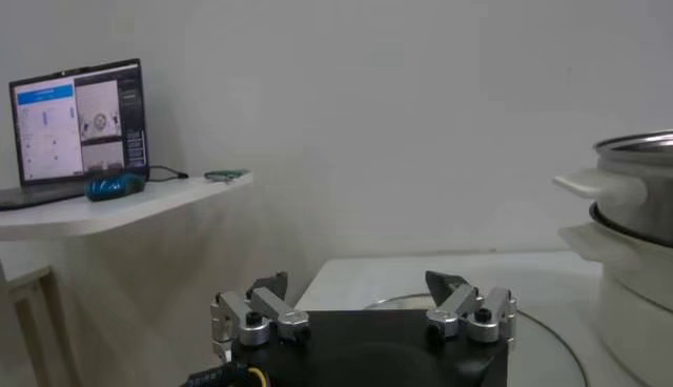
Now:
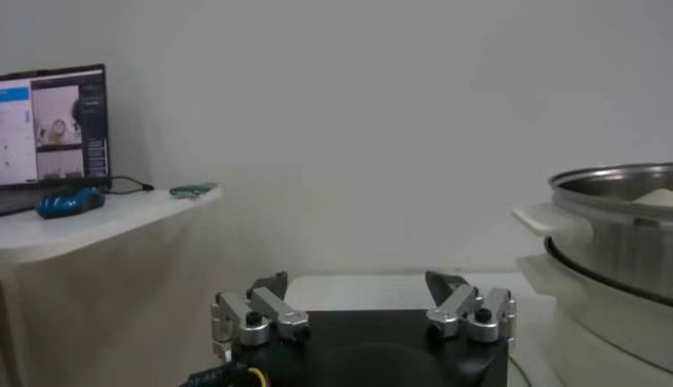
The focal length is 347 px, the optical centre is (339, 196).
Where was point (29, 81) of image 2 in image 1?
[73, 79]
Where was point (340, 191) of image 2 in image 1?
[369, 174]
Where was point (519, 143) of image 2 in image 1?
[557, 116]
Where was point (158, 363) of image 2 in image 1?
[198, 346]
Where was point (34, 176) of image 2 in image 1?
[79, 168]
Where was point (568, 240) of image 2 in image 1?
[618, 201]
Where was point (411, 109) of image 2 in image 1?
[441, 86]
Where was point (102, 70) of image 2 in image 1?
[137, 65]
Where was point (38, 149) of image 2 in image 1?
[82, 143]
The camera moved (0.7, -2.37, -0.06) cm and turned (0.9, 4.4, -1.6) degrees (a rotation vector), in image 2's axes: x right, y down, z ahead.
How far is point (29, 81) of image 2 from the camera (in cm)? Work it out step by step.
In image 1: (73, 79)
Lens distortion: small
With the camera's turn undone = (73, 79) rotated by (-0.9, -4.4, 1.6) degrees = (33, 69)
Disparity in y = 69 - 81 = -12 px
Pixels from centre = 69 - 196 = -127 px
Depth = (focal length × move down - pixels from centre × move ahead) / disparity = (347 × (-2.37) - (-127) × (-0.06)) / (-12) = (-822.39 - 7.62) / (-12) = -830.01 / (-12) = 69.2 cm
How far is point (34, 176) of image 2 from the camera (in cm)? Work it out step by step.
In image 1: (79, 168)
Lens distortion: small
With the camera's turn undone = (79, 168) rotated by (-0.9, -4.4, 1.6) degrees = (36, 164)
Disparity in y = 164 - 176 = -12 px
Pixels from centre = 164 - 196 = -32 px
Depth = (focal length × move down - pixels from centre × move ahead) / disparity = (347 × (-2.37) - (-32) × (-0.06)) / (-12) = (-822.39 - 1.92) / (-12) = -824.31 / (-12) = 68.7 cm
